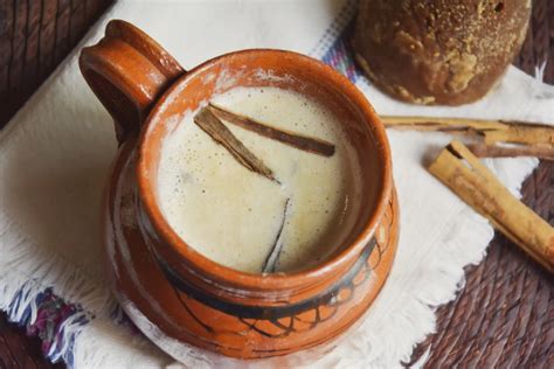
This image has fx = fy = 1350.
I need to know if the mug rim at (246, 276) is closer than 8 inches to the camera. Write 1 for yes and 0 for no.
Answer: 0
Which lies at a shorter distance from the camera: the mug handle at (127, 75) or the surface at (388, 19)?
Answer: The mug handle at (127, 75).
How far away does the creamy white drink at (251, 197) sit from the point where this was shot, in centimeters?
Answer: Around 48.5 centimeters.
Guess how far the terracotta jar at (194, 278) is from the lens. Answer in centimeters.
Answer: Around 46.3 centimeters.
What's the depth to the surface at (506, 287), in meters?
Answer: Around 0.590 meters.
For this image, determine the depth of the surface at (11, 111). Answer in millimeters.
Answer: Around 598 millimeters.
